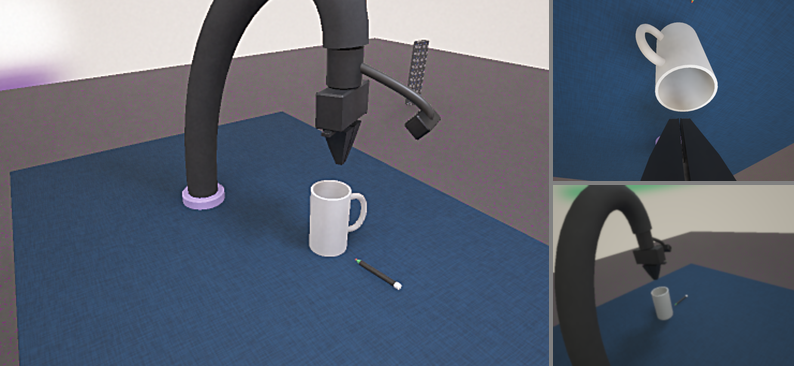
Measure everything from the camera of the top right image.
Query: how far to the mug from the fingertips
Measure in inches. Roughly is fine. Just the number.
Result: 3
